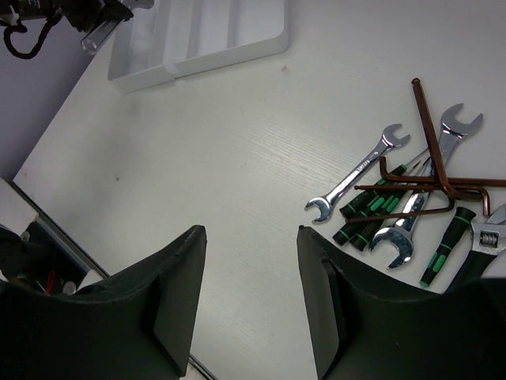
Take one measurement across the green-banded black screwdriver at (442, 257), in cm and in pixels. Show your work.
Actual size: about 9.4 cm
Edge pixels: (428, 285), (468, 209)
Apparent size = sqrt((468 - 428)^2 + (285 - 209)^2) = 86 px
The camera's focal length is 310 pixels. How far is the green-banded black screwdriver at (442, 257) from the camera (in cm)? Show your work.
Distance from the camera = focal length * actual size / apparent size = 310 * 9.4 / 86 = 33.9 cm
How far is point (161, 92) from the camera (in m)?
0.595
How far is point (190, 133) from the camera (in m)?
0.536
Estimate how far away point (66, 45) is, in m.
0.697
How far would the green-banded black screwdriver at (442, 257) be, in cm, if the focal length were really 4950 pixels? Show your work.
Distance from the camera = focal length * actual size / apparent size = 4950 * 9.4 / 86 = 541.0 cm
